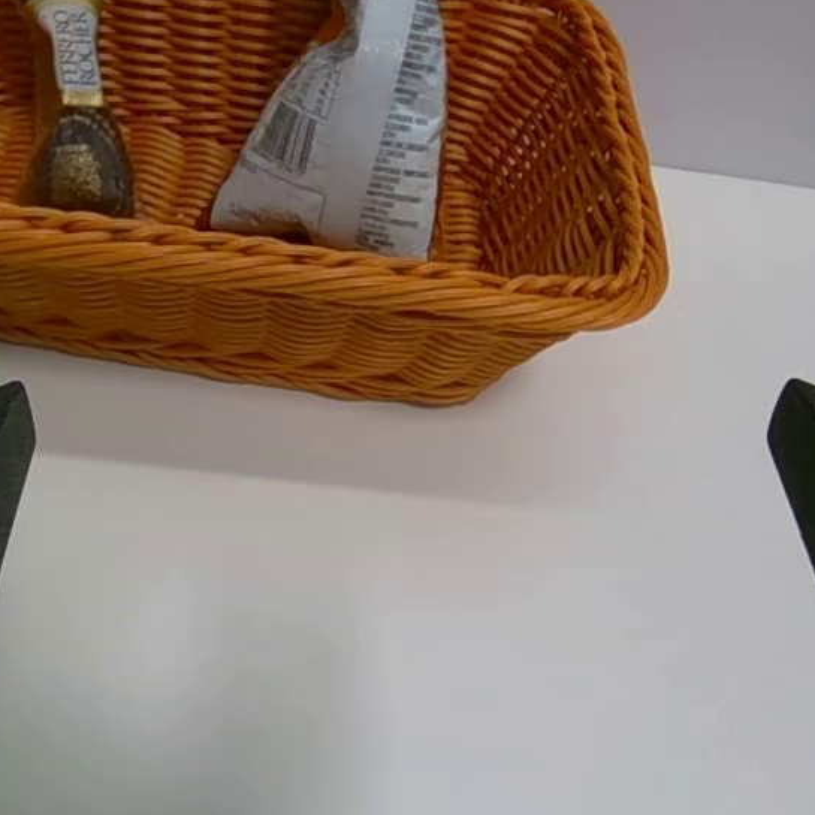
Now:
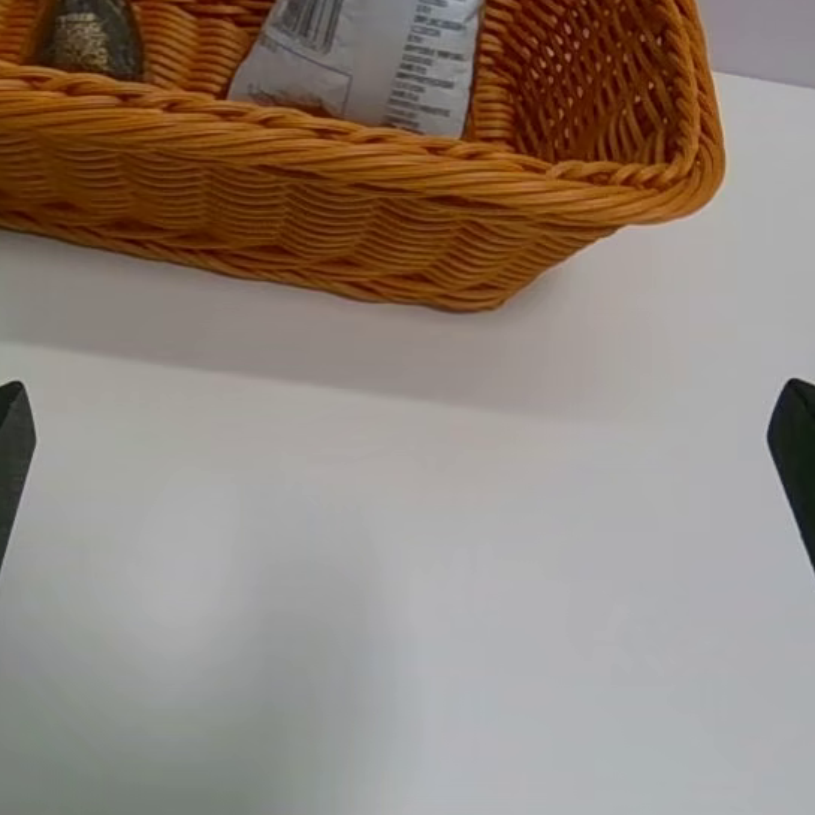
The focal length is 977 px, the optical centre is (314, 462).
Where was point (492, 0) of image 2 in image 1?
[456, 115]
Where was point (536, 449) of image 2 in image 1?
[509, 535]
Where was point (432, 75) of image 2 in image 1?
[400, 192]
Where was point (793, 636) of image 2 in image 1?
[757, 708]
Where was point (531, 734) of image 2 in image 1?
[510, 812]
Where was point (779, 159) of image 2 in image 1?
[733, 249]
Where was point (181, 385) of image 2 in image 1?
[173, 485]
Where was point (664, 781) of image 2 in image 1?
out of view
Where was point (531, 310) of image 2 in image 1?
[502, 402]
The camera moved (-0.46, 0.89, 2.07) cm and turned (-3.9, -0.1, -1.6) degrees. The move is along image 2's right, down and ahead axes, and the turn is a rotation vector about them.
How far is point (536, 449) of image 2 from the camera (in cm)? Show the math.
Match in image 1: (509, 535)
Lens distortion: small
With the camera's turn undone = (509, 535) rotated by (3.9, 0.1, 1.6) degrees = (509, 474)
Parallax in x = 509 - 536 = -27 px
Pixels from centre = 509 - 314 = 195 px
Depth = (focal length × move right - pixels from centre × move ahead) / parallax = (977 × (-0.46) - 195 × 2.07) / (-27) = (-449.42 - 403.65) / (-27) = -853.07 / (-27) = 31.6 cm
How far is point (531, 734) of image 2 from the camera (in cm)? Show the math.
Match in image 1: (510, 812)
Lens distortion: small
With the camera's turn undone = (510, 812) rotated by (3.9, 0.1, 1.6) degrees = (499, 744)
Parallax in x = 499 - 531 = -32 px
Pixels from centre = 499 - 314 = 185 px
Depth = (focal length × move right - pixels from centre × move ahead) / parallax = (977 × (-0.46) - 185 × 2.07) / (-32) = (-449.42 - 382.95) / (-32) = -832.37 / (-32) = 26.0 cm
